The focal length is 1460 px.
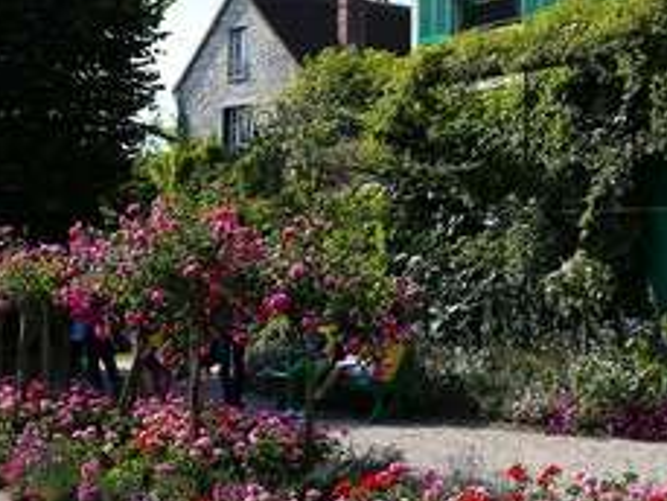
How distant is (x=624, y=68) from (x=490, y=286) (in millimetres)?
2532

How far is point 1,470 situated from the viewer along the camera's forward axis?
9087 mm

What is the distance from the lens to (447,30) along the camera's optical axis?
1955 centimetres

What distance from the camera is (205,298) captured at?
28.0ft

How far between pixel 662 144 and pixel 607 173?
2.27 ft

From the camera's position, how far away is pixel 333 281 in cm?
859

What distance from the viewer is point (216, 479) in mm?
7897

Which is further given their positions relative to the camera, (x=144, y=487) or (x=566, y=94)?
(x=566, y=94)

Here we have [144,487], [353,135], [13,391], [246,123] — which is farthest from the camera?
[246,123]

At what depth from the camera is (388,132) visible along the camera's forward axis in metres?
16.2

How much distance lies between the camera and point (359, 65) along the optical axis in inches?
707

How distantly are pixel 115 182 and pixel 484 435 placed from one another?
25.1 feet

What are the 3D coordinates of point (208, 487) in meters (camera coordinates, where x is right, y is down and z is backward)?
(-0.66, 1.27, -7.86)

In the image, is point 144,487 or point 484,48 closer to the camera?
point 144,487

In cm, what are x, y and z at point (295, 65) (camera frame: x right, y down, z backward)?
(-82, -415, -3331)

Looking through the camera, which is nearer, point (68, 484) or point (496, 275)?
point (68, 484)

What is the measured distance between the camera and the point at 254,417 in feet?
30.6

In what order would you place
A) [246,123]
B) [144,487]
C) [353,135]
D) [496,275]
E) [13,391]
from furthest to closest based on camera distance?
[246,123], [353,135], [496,275], [13,391], [144,487]

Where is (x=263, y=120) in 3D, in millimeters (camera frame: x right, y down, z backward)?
(-968, -1822, -20901)

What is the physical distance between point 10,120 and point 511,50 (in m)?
6.03

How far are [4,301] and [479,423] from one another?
4.30 meters

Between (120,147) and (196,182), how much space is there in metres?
3.54

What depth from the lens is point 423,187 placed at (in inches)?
619
